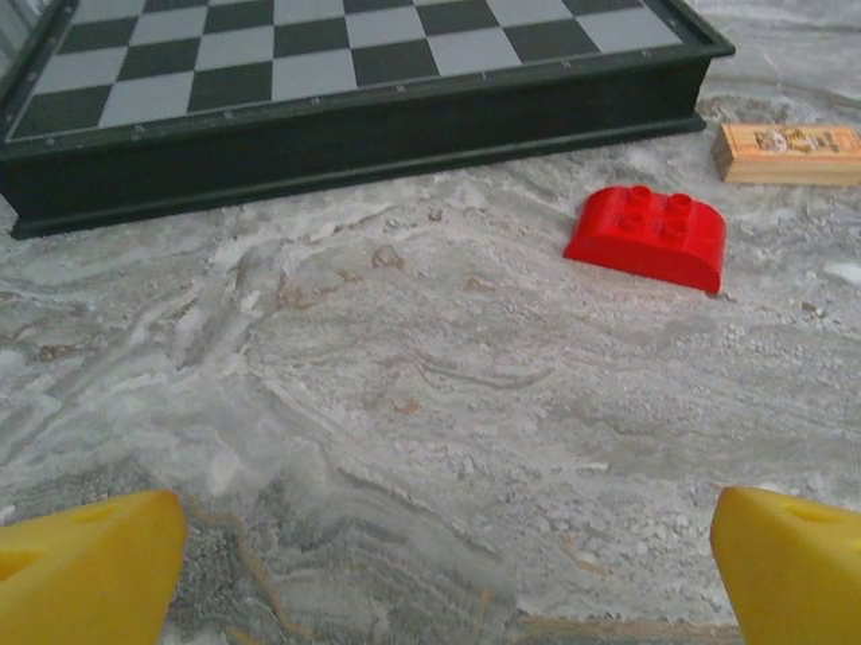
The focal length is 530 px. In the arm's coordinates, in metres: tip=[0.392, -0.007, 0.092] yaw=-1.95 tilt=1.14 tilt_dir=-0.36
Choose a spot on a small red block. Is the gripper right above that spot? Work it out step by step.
Small red block: at (649, 237)
Going straight down, the gripper lands at: (456, 611)
Offset right in the image ≈ 0.079 m
Offset up in the image ≈ 0.127 m
Image right, in the arm's axes = (cos(yaw), sin(yaw)) = (cos(-1.95), sin(-1.95)) = (-0.370, -0.929)
Image up, in the arm's axes = (-sin(yaw), cos(yaw)) = (0.929, -0.370)
Move = offset right · image right + offset up · image up = 0.079 · (-0.370, -0.929) + 0.127 · (0.929, -0.370) = (0.089, -0.120) m
Goal = tip + move = (0.392, -0.007) + (0.089, -0.120) = (0.481, -0.127) m
Length of the move = √(0.089² + (-0.120)²) = 0.149 m
Lined up (within 0.02 m)? 0.149 ≥ 0.02, so no
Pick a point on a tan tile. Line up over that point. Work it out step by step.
Tan tile: at (789, 151)
Going straight down, the gripper lands at: (456, 611)
Offset right in the image ≈ 0.159 m
Offset up in the image ≈ 0.185 m
Image right, in the arm's axes = (cos(yaw), sin(yaw)) = (cos(-1.95), sin(-1.95)) = (-0.370, -0.929)
Image up, in the arm's axes = (-sin(yaw), cos(yaw)) = (0.929, -0.370)
Move = offset right · image right + offset up · image up = 0.159 · (-0.370, -0.929) + 0.185 · (0.929, -0.370) = (0.113, -0.216) m
Goal = tip + move = (0.392, -0.007) + (0.113, -0.216) = (0.505, -0.223) m
Length of the move = √(0.113² + (-0.216)²) = 0.244 m
Already lined up (within 0.02 m)? 0.244 ≥ 0.02, so no
